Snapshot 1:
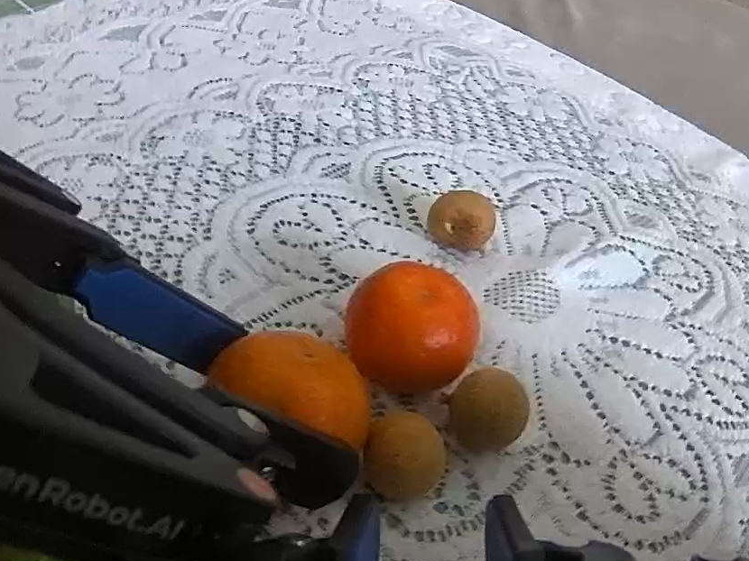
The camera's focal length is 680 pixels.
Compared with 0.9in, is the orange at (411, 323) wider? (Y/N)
Y
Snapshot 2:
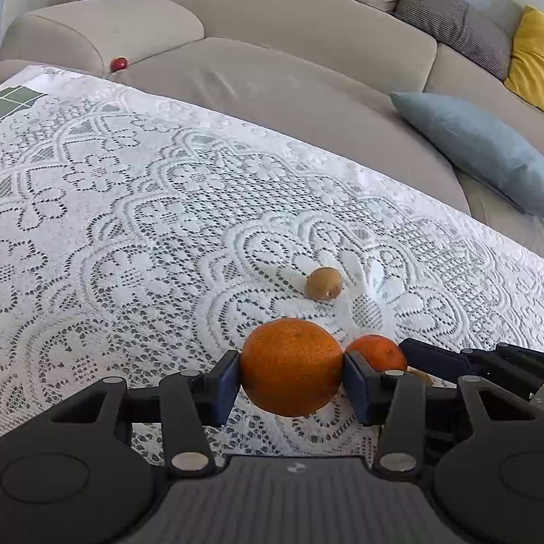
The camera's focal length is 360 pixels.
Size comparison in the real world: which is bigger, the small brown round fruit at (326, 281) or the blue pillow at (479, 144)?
The blue pillow
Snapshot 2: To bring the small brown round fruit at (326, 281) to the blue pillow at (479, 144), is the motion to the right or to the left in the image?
Right
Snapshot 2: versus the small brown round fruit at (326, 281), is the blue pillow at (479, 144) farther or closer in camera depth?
Farther
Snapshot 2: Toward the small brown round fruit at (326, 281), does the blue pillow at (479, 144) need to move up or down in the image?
Down
